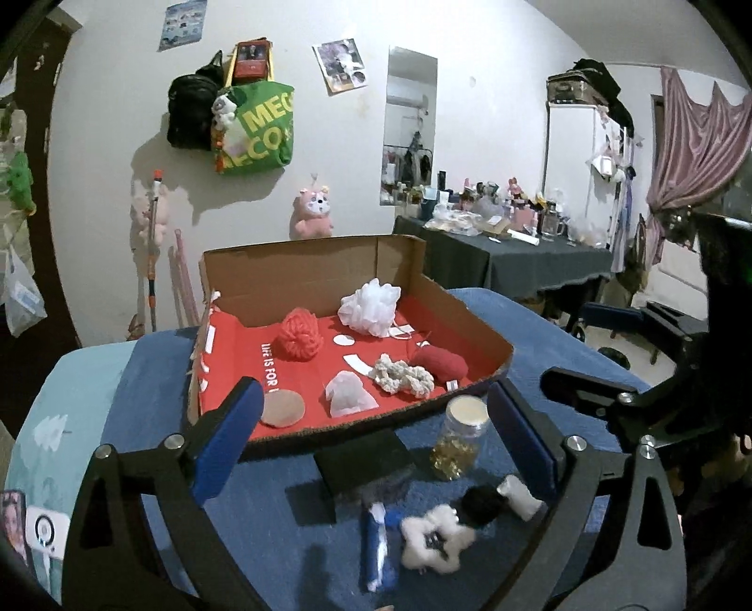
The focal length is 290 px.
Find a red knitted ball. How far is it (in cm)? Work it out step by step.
Position in the image: (300, 335)
Opposite edges: (279, 327), (323, 344)
Apparent span = √((323 - 279)² + (344 - 327)²) = 47 px
Real span ≈ 6.2 cm
Depth = focal length · real span / apparent span = 290 · 6.2 / 47 = 38.3 cm
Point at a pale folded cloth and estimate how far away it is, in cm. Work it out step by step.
Position in the image: (348, 400)
Opposite edges: (325, 398), (364, 388)
Apparent span = √((364 - 325)² + (398 - 388)²) = 40 px
Real span ≈ 4.5 cm
Depth = focal length · real span / apparent span = 290 · 4.5 / 40 = 32.6 cm
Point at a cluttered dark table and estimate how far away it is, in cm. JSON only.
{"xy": [517, 263], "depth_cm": 95.9}
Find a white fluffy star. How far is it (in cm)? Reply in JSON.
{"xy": [435, 541], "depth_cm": 16.8}
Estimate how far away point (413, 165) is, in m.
1.363
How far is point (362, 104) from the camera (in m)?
1.128
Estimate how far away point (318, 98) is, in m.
1.045
